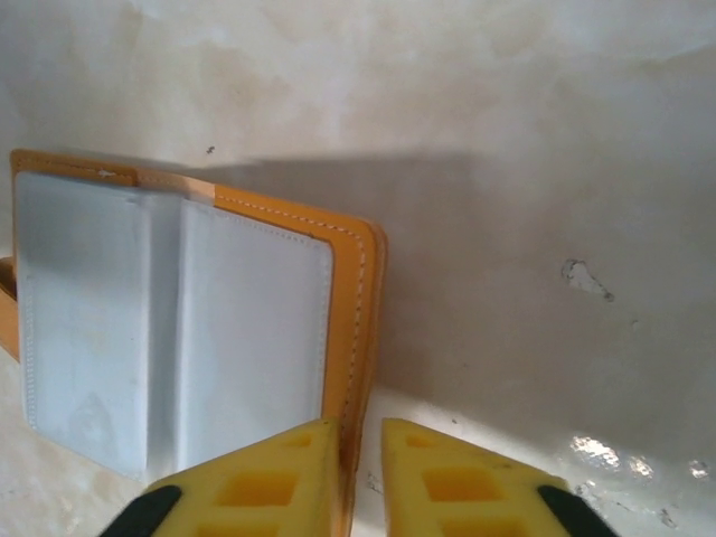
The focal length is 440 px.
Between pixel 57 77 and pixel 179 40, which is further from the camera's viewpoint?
pixel 57 77

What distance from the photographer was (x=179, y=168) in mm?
136

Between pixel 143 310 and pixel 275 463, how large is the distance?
7.7 centimetres

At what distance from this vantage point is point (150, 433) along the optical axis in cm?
13.6

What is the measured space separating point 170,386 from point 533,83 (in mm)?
129

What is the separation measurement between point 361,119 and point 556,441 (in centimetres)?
9.3

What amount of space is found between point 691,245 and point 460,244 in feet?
0.154

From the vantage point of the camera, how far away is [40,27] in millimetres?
149

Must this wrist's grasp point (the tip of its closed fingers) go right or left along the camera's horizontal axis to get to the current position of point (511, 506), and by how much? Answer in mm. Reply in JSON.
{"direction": "right", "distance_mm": 20}

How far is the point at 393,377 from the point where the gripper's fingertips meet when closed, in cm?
2.8

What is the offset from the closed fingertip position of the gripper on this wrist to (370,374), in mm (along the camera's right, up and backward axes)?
(3, 10, -16)

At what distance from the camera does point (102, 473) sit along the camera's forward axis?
0.576 ft

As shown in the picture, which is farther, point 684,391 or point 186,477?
point 684,391

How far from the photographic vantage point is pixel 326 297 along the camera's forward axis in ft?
0.342

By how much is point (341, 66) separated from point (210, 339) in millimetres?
81

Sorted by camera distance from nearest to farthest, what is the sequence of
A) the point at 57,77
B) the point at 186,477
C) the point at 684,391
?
the point at 186,477
the point at 684,391
the point at 57,77

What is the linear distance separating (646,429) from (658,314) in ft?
0.086

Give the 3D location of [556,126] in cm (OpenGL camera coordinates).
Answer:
(4.3, 3.2, -9.5)

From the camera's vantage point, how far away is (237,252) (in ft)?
0.378

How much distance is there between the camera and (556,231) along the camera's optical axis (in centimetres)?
9.8

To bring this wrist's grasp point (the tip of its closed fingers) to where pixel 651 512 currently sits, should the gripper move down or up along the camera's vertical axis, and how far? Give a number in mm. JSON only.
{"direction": "down", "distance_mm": 20}

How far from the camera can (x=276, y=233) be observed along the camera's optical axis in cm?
10.8

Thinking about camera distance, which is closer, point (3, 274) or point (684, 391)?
point (684, 391)

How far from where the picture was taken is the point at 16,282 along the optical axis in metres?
0.166

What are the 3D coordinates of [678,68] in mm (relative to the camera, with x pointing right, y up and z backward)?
(63, 40, -85)

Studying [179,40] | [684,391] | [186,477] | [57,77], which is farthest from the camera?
[57,77]

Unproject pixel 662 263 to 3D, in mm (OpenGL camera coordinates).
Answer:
(64, 2, -91)
